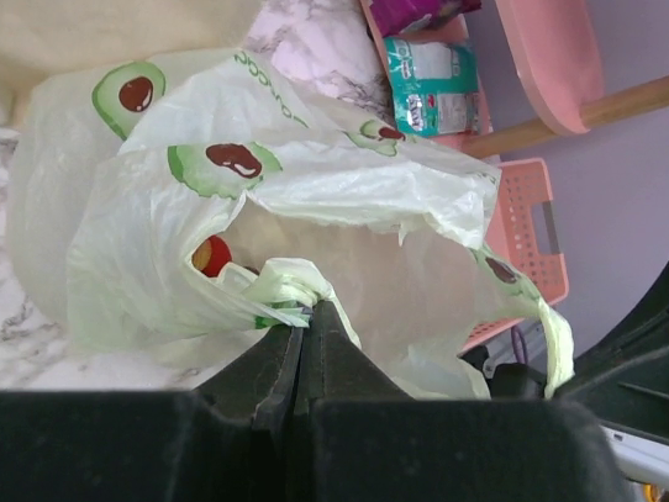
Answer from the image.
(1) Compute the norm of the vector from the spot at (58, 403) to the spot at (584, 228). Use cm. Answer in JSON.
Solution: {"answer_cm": 83.0}
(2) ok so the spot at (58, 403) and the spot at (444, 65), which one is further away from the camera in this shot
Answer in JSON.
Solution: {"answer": "spot at (444, 65)"}
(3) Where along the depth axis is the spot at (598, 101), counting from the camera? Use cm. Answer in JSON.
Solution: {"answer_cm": 53.7}
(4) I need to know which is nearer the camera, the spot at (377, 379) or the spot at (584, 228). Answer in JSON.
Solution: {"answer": "spot at (377, 379)"}
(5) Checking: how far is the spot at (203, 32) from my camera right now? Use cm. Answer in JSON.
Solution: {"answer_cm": 27.8}
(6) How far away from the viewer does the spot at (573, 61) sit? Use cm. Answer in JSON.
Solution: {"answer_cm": 55.0}
